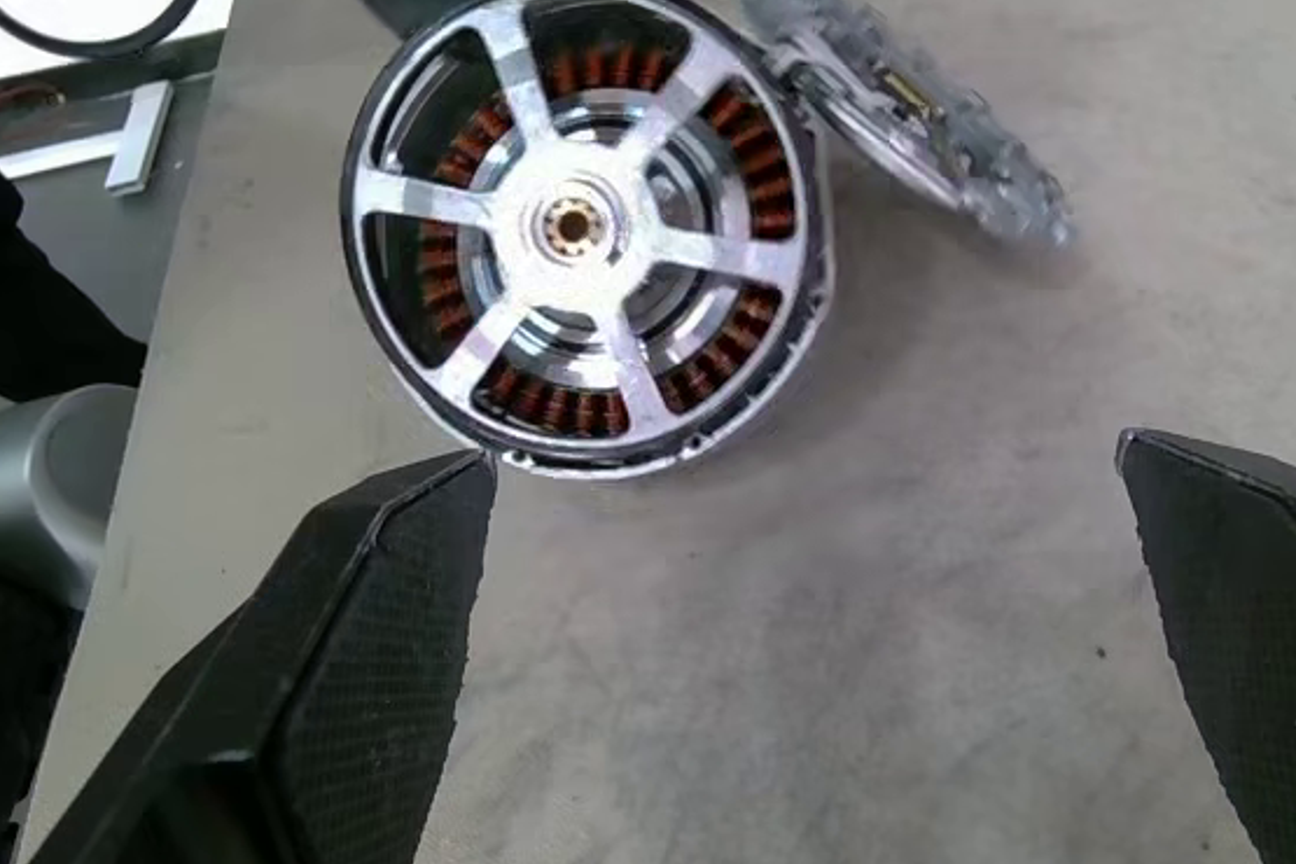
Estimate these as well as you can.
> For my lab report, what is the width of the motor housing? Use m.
About 0.081 metres
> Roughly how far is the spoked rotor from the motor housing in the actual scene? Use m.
About 0.037 metres
